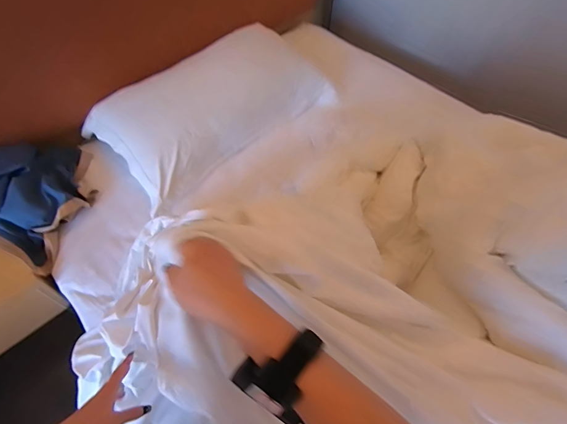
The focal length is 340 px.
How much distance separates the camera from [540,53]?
5.031 feet

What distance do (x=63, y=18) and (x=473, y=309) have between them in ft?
3.770

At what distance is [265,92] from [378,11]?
3.239 feet

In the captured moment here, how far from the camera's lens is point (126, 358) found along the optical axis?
542mm

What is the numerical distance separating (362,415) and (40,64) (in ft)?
3.436

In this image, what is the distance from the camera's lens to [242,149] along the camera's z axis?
108.7 cm

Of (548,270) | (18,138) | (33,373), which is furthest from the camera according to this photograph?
(33,373)

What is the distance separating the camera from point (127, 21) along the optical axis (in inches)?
41.38

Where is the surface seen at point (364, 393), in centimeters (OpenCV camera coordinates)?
(5.7, 12.8, 24.4)

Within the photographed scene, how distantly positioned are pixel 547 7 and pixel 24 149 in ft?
6.434

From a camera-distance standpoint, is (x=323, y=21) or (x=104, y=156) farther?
(x=323, y=21)

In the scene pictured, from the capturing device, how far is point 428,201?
2.450ft

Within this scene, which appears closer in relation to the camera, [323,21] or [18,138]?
[18,138]

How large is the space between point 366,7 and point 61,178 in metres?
1.596

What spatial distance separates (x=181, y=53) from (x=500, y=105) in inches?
57.21

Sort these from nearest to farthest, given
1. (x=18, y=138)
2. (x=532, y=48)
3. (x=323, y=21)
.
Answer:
(x=18, y=138), (x=532, y=48), (x=323, y=21)

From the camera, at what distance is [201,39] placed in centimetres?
136.4

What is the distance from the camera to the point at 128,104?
1014 millimetres

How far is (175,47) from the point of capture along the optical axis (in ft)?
4.199

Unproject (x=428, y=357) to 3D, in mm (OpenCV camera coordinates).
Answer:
(214, 217, 522)

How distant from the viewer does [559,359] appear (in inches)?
24.93

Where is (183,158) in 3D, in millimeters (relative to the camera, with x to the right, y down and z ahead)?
(-285, -151, 968)

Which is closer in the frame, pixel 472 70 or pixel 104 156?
pixel 104 156
